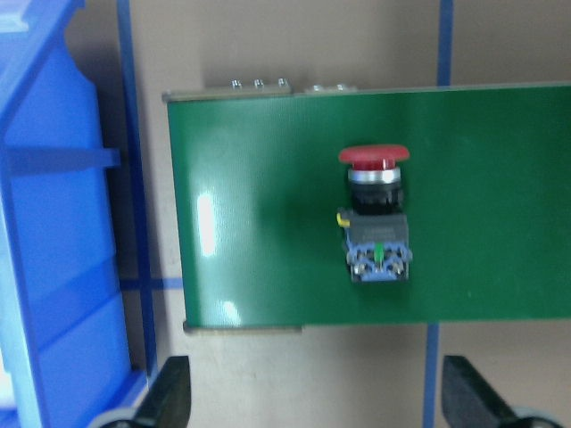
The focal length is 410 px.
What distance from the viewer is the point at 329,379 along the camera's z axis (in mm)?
355

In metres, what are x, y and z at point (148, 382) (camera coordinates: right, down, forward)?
(-0.121, 0.145, 0.361)

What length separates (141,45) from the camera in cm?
31.3

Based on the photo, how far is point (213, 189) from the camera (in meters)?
0.261

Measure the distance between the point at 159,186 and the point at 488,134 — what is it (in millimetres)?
241

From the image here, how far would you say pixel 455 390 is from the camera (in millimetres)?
134

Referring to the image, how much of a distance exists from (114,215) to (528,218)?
302 millimetres

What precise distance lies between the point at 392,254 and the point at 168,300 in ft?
0.646

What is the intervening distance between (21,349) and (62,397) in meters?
0.065

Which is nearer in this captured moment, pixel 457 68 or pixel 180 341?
pixel 457 68

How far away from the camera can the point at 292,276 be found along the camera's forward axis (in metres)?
0.270

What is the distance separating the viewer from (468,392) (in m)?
0.123

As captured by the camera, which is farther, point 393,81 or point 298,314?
point 393,81

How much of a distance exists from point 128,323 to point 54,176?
152 mm

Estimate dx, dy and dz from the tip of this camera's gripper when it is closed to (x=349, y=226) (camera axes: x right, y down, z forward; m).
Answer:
(0.025, -0.051, 0.090)

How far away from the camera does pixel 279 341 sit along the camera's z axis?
351mm

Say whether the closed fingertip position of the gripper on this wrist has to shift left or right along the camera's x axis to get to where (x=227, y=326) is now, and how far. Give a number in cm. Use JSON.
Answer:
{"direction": "left", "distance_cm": 5.2}

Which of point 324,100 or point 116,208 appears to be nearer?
point 324,100

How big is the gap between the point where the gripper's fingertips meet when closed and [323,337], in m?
0.195

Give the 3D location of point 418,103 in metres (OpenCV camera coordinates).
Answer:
(0.079, -0.068, 0.249)

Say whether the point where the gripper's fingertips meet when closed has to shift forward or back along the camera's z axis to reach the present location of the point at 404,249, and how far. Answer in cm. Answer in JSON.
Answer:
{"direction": "forward", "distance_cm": 8.8}

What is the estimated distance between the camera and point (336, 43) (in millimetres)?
309

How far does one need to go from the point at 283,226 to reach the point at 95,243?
0.144 metres

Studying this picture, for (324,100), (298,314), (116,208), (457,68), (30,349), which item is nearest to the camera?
(30,349)

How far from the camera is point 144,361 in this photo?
358mm

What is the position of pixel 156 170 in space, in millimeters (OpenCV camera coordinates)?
(-105, -36, 330)

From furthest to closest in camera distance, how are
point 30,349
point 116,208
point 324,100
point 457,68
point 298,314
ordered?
point 116,208 → point 457,68 → point 298,314 → point 324,100 → point 30,349
